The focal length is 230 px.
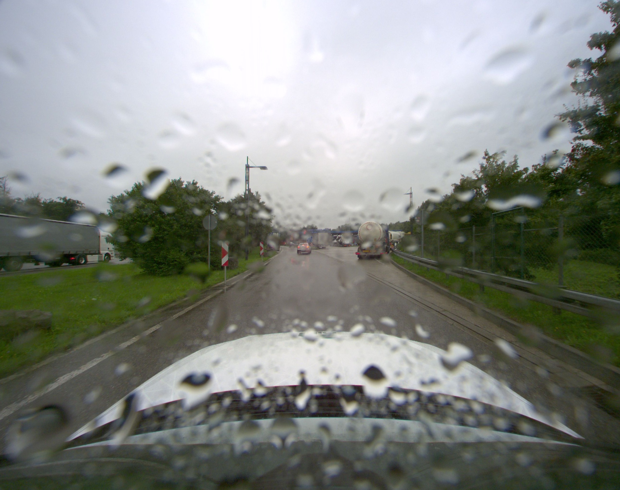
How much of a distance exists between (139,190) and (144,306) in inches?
373

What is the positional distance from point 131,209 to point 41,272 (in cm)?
956

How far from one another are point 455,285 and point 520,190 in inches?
566

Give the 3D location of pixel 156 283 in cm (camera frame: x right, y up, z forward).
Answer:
(-617, -153, 907)

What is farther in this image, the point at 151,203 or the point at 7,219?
the point at 7,219

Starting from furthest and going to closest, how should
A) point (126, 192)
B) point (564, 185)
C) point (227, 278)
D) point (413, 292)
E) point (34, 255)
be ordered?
point (34, 255) → point (126, 192) → point (227, 278) → point (564, 185) → point (413, 292)

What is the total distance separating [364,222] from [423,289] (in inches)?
520

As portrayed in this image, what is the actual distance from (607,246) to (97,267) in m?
29.0

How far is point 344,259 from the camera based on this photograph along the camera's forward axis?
65.0 ft

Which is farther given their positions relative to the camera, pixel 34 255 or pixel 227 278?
pixel 34 255

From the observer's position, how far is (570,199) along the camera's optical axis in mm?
6358

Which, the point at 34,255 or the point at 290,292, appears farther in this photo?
the point at 34,255

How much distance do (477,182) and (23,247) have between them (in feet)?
112

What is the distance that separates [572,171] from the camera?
6063 millimetres

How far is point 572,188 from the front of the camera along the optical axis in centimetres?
738

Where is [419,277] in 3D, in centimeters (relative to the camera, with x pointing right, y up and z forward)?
(400, -125, 881)

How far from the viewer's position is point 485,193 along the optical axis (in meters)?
18.8

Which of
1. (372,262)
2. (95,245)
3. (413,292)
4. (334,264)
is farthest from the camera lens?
(95,245)

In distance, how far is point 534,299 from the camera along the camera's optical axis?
12.7 feet

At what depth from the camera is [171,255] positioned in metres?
11.1

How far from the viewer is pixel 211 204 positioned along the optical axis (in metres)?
13.5

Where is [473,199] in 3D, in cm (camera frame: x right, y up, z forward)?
(1154, 313, 1680)

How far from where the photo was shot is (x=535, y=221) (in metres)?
14.7
